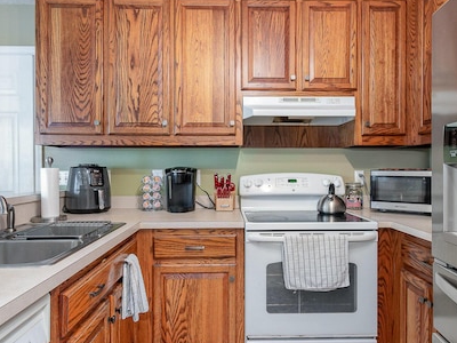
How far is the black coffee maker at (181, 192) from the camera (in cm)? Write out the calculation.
Endpoints: (181, 166), (181, 212)
True size ≈ 29.4 cm
Size in pixels = 212 − 166 = 46 px
Focal length ≈ 350 px
Depth = focal length × true size ÷ size in pixels = 350 × 29.4 ÷ 46 = 223.7 cm
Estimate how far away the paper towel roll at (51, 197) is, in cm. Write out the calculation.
Endpoints: (49, 167), (50, 220)
True size ≈ 29.1 cm
Size in pixels = √((50 − 49)² + (220 − 167)²) = 53 px
Depth = focal length × true size ÷ size in pixels = 350 × 29.1 ÷ 53 = 192.2 cm
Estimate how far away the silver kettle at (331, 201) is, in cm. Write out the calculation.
Endpoints: (331, 182), (331, 215)
True size ≈ 20.4 cm
Size in pixels = 215 − 182 = 33 px
Depth = focal length × true size ÷ size in pixels = 350 × 20.4 ÷ 33 = 216.4 cm
